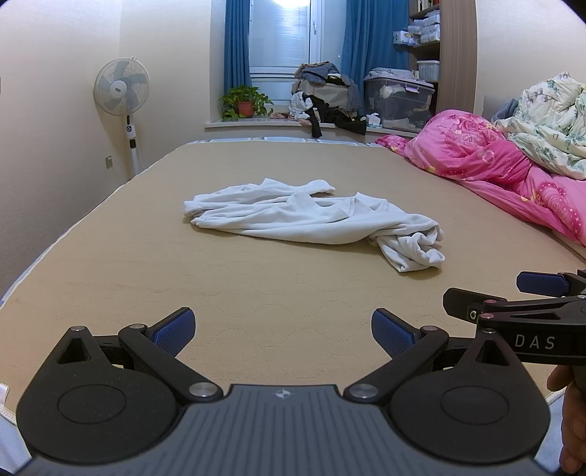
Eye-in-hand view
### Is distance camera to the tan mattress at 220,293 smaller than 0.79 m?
Yes.

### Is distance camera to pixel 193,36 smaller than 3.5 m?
Yes.

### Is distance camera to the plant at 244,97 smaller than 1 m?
No.

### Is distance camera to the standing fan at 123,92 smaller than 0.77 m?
No.

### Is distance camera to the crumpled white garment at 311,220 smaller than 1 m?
Yes.

